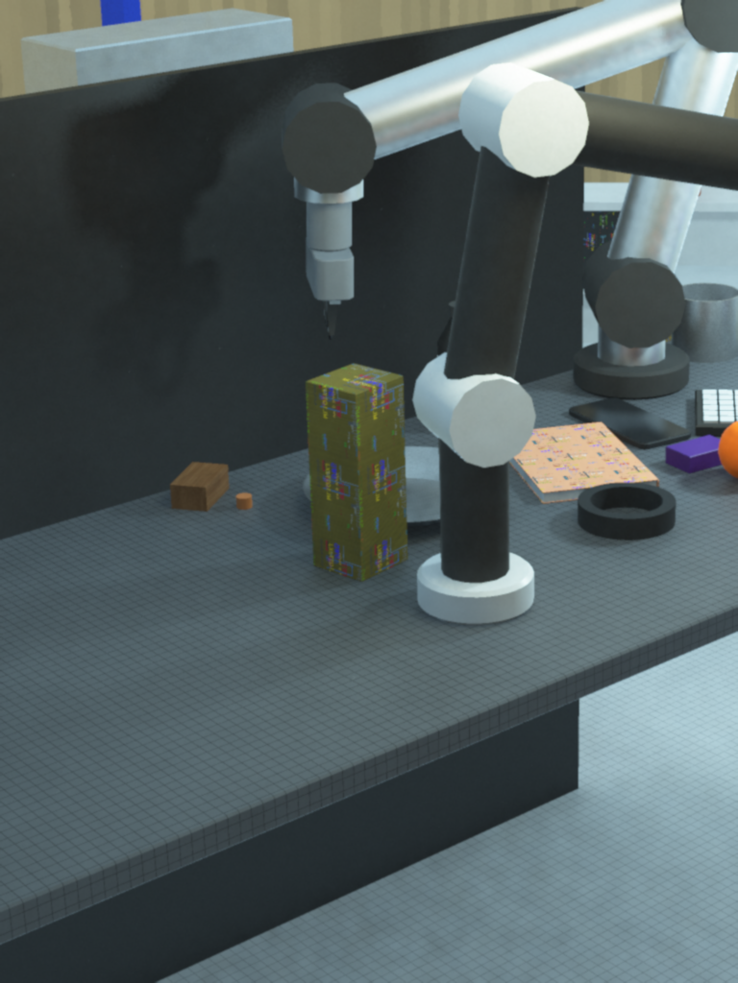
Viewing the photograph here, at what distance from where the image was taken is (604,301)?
245.0 cm

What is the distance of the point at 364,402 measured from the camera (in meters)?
1.947

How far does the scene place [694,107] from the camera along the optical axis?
2384mm

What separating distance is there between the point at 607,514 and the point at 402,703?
421 millimetres

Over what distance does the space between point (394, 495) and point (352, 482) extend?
0.060 meters

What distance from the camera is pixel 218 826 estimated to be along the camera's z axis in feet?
5.238

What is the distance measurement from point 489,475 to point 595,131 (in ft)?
1.076

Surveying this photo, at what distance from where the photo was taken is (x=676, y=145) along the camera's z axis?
5.980ft

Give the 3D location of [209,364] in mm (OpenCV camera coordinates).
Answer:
(-207, -166, 2636)

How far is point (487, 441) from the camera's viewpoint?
1.847m

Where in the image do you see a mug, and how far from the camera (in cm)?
(708, 323), 259.3 cm

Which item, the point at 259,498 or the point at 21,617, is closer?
the point at 21,617

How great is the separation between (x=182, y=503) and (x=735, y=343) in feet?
2.705

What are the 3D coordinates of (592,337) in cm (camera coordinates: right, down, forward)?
(43.6, -30.1, 395.5)

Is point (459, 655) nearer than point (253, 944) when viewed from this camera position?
Yes

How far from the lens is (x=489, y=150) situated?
1.790 m

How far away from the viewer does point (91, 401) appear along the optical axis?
253.8cm

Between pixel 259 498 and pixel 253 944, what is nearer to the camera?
pixel 259 498
